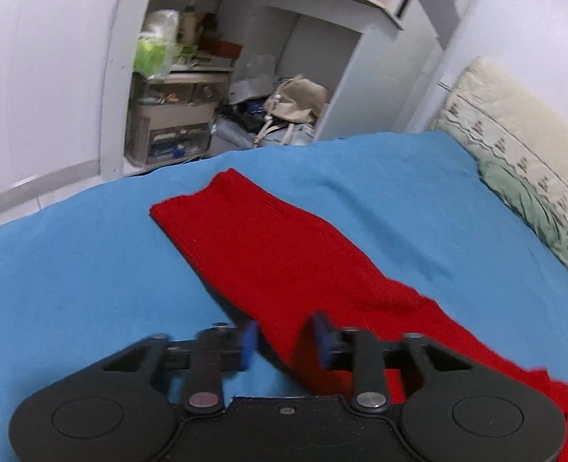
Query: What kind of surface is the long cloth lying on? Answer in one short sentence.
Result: It is lying on what looks like a bed with a blue sheet.
Query: Can you tell how far the bag at (295, 99) is from the camera in mm? No need to be exact. Number only.
Result: 709
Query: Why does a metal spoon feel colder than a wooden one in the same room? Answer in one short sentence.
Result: Metal conducts heat away from your hand faster than wood does.
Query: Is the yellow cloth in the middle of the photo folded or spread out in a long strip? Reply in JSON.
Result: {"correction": "The cloth is red, not yellow", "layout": "spread out in a long strip"}
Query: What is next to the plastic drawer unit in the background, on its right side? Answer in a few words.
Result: Bags, including a beige one
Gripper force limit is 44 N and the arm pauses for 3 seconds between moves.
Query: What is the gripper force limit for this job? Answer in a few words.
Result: 44 N
